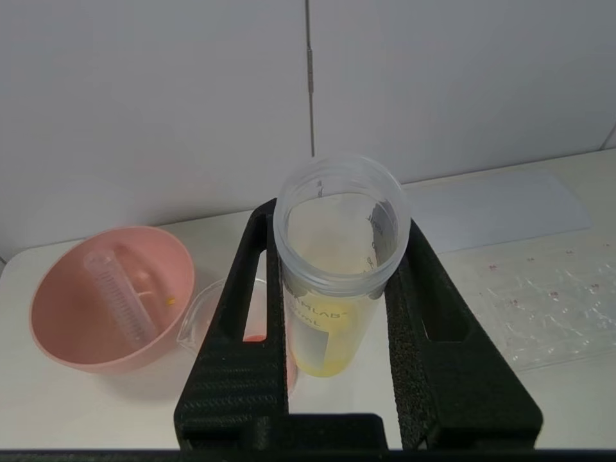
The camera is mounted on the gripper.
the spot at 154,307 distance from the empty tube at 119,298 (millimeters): 40
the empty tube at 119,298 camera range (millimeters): 402
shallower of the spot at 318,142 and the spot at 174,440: spot at 174,440
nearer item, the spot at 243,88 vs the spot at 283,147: spot at 243,88
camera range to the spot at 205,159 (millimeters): 456
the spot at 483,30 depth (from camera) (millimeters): 403
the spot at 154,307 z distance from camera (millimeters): 431
